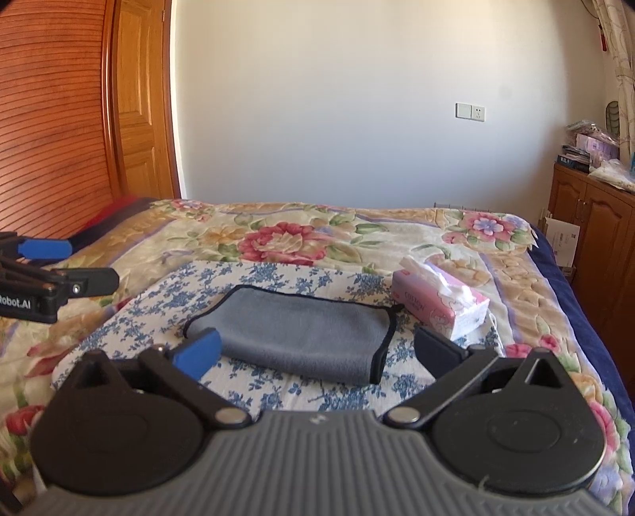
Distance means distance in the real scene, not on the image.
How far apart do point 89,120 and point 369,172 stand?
142.5cm

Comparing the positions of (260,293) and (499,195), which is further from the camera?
(499,195)

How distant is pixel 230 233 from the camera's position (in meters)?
0.874

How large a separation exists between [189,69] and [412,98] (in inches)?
58.11

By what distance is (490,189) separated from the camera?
145.5 cm

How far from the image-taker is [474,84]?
1.226m

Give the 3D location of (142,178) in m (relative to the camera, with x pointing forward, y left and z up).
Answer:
(1.573, 1.120, 0.520)

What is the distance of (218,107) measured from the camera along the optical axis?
164.9cm

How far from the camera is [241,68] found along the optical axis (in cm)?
150.1

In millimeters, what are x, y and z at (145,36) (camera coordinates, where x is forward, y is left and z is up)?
(1235, 1136, 1457)

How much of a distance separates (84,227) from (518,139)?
2.079 meters

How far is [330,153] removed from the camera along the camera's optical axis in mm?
1624

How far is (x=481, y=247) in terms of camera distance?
0.731 meters

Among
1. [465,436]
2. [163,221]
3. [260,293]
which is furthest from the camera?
[163,221]

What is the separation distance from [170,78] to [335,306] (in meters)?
2.021

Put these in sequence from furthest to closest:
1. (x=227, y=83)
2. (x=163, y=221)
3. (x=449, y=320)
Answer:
(x=227, y=83)
(x=163, y=221)
(x=449, y=320)

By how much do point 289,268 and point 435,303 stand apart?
0.323 metres

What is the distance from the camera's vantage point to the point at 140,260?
69.6cm

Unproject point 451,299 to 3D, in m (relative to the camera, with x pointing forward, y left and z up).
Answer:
(0.399, -0.194, -0.059)

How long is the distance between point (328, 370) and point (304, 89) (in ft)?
5.259

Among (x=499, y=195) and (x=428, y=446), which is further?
(x=499, y=195)

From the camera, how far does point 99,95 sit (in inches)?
28.23

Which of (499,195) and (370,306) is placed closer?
(370,306)
